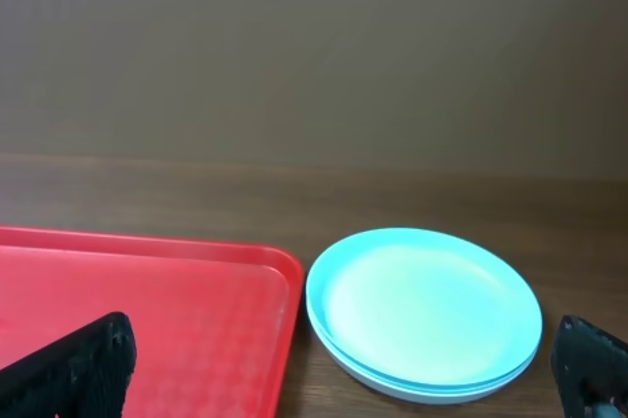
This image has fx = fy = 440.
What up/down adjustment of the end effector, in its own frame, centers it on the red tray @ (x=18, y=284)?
down: 17.3 cm
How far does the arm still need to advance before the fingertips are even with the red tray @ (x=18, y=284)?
around 22.9 cm
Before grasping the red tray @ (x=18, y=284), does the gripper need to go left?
yes
